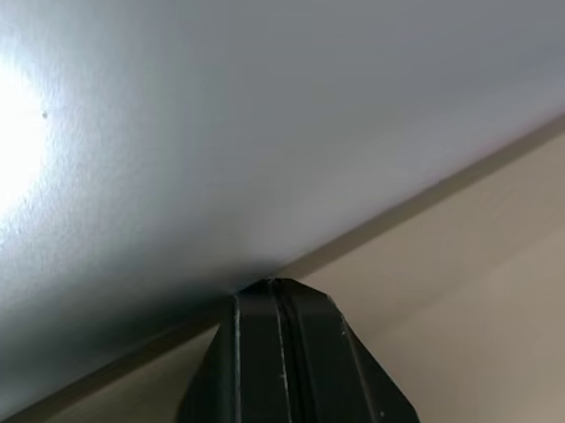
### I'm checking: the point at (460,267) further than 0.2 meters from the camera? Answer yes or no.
No

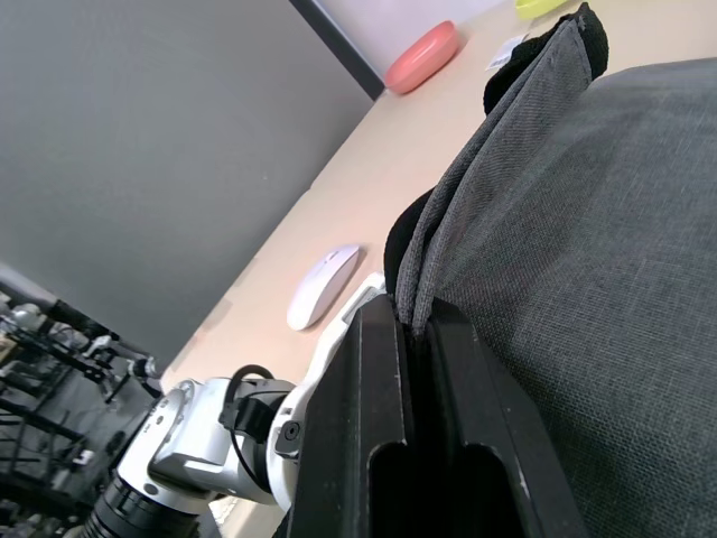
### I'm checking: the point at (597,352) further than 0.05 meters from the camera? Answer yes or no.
Yes

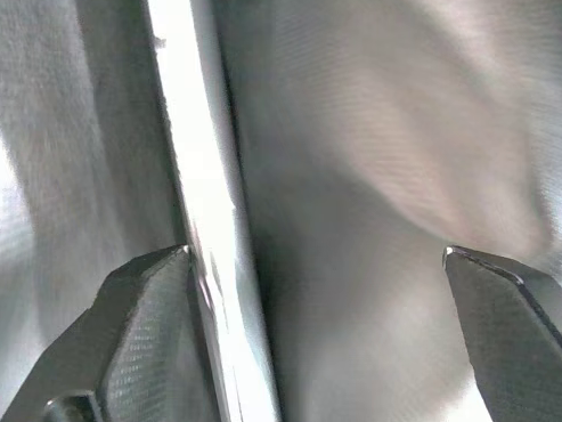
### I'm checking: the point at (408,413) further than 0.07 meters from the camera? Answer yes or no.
Yes

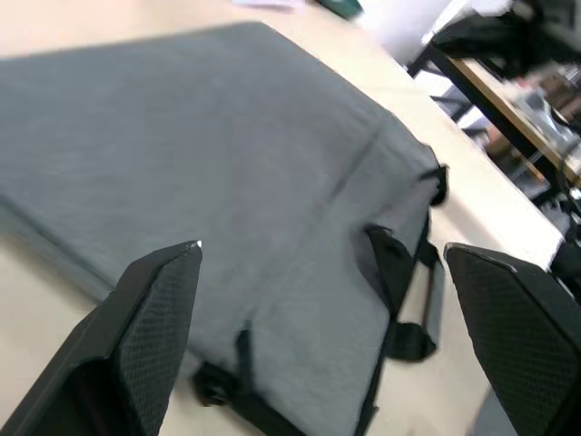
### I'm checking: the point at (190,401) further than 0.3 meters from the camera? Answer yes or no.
No

